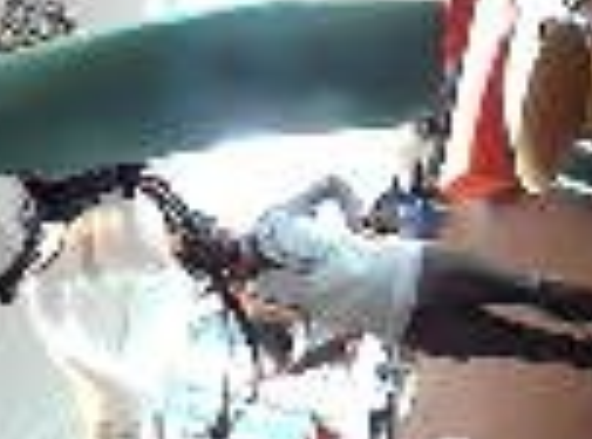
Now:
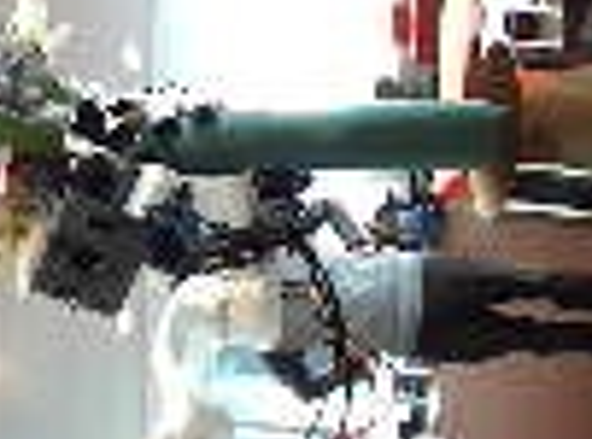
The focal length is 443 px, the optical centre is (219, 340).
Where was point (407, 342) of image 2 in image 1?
[396, 329]
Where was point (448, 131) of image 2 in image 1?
moved
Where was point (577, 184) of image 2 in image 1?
out of view
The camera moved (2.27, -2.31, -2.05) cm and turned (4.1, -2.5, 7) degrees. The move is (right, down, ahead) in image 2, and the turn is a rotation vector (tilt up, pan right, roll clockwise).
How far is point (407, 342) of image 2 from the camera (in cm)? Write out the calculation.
In image 1: (396, 329)
Lens distortion: too large to triangulate
Estimated depth ≈ 126.9 cm
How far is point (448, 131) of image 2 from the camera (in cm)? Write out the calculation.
In image 1: it moved, so can't triangulate
Estimated depth ≈ 21.3 cm
